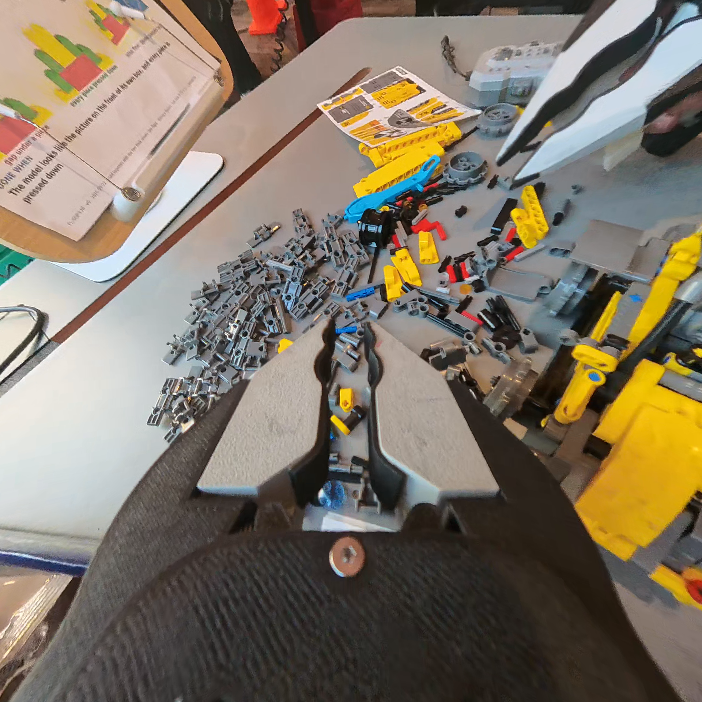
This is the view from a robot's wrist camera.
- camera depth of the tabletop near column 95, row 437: 23.4 cm
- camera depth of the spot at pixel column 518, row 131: 19.4 cm
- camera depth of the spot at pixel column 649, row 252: 14.9 cm
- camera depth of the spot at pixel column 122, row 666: 3.9 cm
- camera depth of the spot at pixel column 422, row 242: 24.7 cm
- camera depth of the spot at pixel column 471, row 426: 7.9 cm
